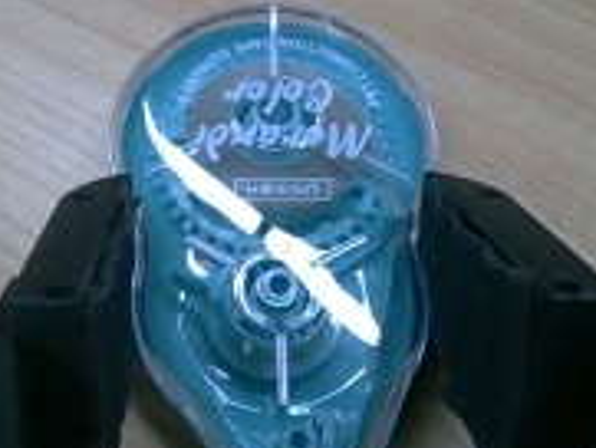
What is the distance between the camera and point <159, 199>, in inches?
Approx. 4 inches.
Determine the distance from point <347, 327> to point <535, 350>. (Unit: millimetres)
Approx. 22 millimetres.
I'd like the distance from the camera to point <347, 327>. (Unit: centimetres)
Approx. 9 centimetres.
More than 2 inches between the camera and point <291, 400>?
Yep.
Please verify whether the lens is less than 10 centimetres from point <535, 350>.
Yep.
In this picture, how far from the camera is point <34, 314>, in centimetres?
Approx. 7 centimetres.
